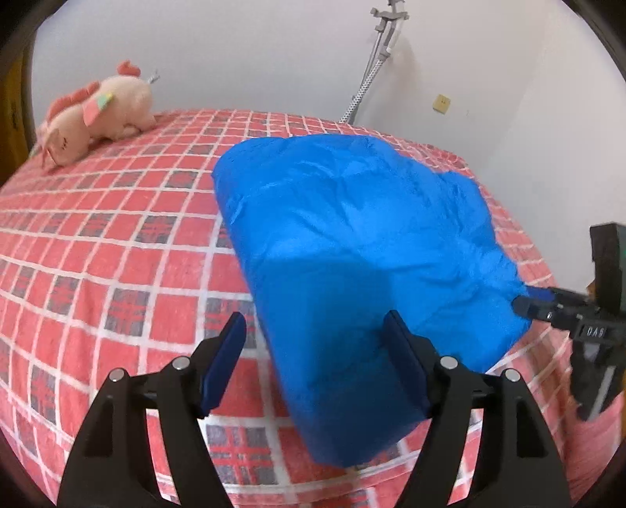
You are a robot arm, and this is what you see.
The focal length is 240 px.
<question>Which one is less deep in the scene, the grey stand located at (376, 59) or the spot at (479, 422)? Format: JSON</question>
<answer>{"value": "spot at (479, 422)"}</answer>
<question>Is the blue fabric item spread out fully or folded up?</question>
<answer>It looks folded up into a compact, padded bundle.</answer>
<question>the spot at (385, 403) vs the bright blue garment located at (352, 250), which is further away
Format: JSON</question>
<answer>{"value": "bright blue garment located at (352, 250)"}</answer>
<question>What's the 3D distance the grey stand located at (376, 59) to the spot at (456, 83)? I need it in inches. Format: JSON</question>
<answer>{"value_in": 20.8}</answer>
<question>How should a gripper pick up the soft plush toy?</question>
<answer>Close gently around its body and lift it without squeezing hard, since it is soft.</answer>
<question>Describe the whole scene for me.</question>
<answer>A bright blue, padded fabric item lies on a bed or similar surface covered with a red and white checked cloth. A pale plush toy sits towards the back left, and a metal stand rises in front of a plain white wall. Black gripper jaws are in the foreground, and part of another black robotic device shows at the right.</answer>
